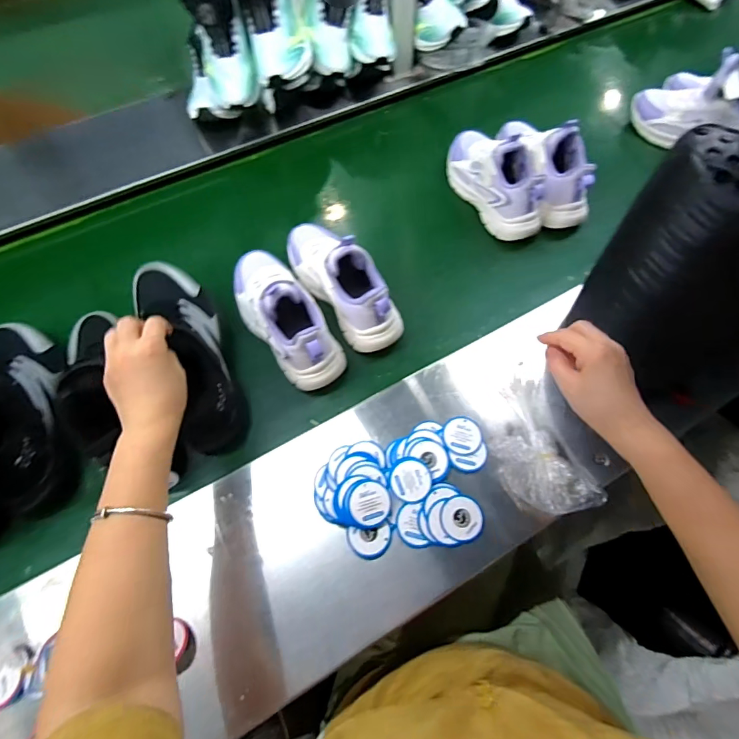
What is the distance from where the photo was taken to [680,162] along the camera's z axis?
0.369m

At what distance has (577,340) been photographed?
397 mm

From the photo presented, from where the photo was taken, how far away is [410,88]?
86.3 cm

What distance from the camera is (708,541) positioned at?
325mm

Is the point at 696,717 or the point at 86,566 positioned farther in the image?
the point at 696,717

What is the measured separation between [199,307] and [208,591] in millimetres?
360

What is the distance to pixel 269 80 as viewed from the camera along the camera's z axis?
27.20 inches

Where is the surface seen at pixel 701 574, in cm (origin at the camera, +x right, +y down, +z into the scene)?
(27.9, 17.1, 34.8)

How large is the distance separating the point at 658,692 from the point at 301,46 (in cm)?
126.9

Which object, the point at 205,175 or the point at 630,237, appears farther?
the point at 205,175

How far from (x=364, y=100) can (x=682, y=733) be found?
4.341ft

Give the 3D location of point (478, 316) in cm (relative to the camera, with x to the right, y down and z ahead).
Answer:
(16.9, -8.2, 63.9)

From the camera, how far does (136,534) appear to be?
0.357 m

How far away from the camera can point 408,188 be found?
0.739 meters

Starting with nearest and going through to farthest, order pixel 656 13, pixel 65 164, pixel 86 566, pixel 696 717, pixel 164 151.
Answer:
pixel 86 566 → pixel 696 717 → pixel 656 13 → pixel 65 164 → pixel 164 151

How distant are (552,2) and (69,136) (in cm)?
195.6

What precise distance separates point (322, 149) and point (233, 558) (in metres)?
0.711

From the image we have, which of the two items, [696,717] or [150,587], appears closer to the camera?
[150,587]

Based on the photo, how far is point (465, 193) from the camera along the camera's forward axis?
71.2 cm

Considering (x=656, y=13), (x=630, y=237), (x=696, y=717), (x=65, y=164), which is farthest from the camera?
(x=65, y=164)

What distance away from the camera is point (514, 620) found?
0.539 meters

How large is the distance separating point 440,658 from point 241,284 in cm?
52.9

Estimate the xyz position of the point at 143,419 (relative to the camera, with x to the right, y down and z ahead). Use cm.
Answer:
(-20.6, 4.5, 40.0)
